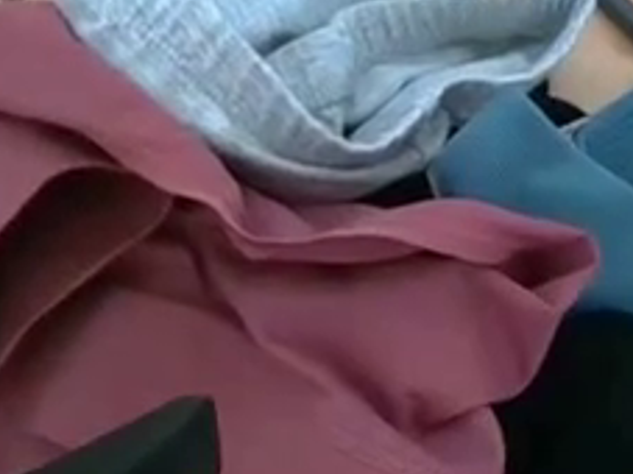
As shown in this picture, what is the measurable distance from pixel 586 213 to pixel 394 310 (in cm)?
6.6

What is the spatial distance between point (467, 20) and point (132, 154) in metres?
0.12

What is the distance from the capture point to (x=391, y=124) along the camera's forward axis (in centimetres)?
26.7

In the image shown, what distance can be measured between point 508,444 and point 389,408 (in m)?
0.04

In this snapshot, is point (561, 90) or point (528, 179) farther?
point (561, 90)

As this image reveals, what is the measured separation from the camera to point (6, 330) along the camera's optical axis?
0.890ft

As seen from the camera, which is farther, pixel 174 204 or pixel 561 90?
pixel 561 90

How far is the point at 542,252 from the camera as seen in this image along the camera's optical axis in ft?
0.73

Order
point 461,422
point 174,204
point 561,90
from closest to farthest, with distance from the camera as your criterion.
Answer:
1. point 461,422
2. point 174,204
3. point 561,90

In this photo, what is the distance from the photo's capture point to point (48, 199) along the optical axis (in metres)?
0.28

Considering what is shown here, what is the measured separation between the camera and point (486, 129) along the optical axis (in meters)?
0.25

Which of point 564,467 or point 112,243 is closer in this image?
point 564,467

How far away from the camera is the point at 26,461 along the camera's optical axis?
0.28m

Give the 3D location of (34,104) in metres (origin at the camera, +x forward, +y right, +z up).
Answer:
(0.244, -0.070, 0.034)

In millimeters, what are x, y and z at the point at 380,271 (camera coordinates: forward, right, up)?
(232, 17, -9)

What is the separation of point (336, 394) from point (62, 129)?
3.89 inches

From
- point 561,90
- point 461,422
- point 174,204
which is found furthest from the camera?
point 561,90

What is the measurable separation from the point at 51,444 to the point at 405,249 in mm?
123

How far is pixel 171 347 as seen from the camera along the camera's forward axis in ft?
0.87

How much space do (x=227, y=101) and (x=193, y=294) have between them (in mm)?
57

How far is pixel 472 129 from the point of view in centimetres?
25.1

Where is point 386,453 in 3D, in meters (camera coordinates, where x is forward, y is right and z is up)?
(0.206, 0.016, -0.050)

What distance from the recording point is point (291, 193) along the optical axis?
26.4 centimetres
